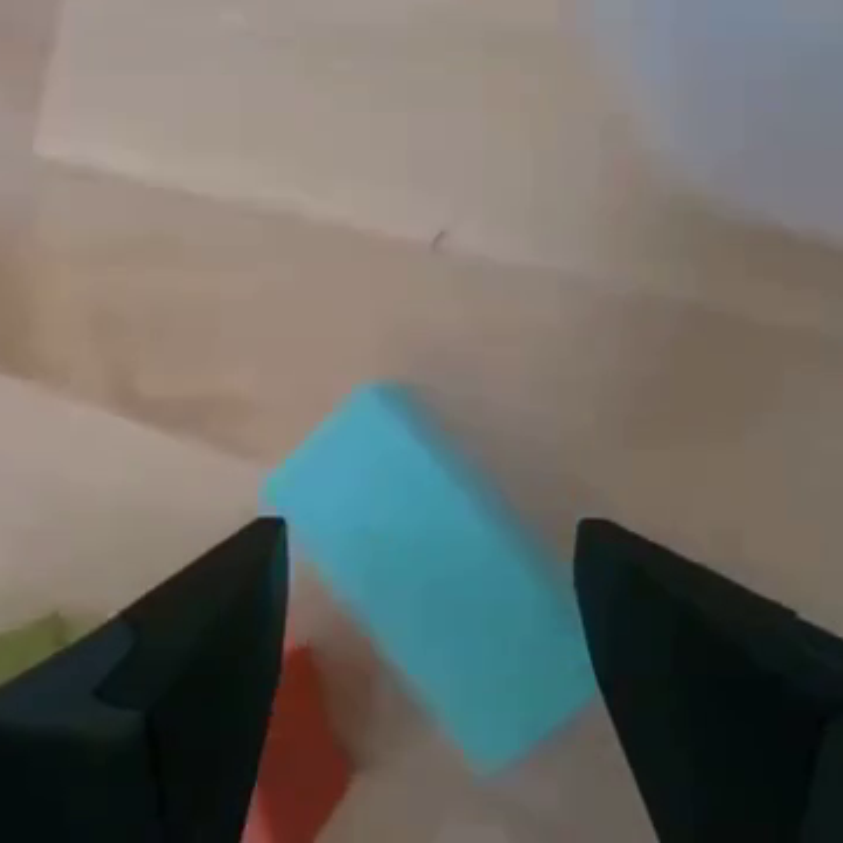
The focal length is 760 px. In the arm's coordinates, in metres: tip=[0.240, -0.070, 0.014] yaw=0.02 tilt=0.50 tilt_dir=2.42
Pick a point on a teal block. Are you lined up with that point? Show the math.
Teal block: pixel (432, 605)
Going straight down, the gripper lands at: (466, 527)
Error right in the picture ≈ -0.005 m
Error up in the picture ≈ -0.014 m
Picture right, in the arm's axes = (cos(yaw), sin(yaw)) = (cos(0.02), sin(0.02)) = (1.000, 0.020)
Picture up, in the arm's axes = (-sin(yaw), cos(yaw)) = (-0.020, 1.000)
Move = error right × picture right + error up × picture up = -0.005 × (1.000, 0.020) + (-0.014) × (-0.020, 1.000) = (-0.005, -0.014) m
New position = tip + move = (0.240, -0.070) + (-0.005, -0.014) = (0.235, -0.084) m
Length of the move = √((-0.005)² + (-0.014)²) = 0.015 m
Lined up (within 0.02 m)? 0.015 < 0.02, so yes
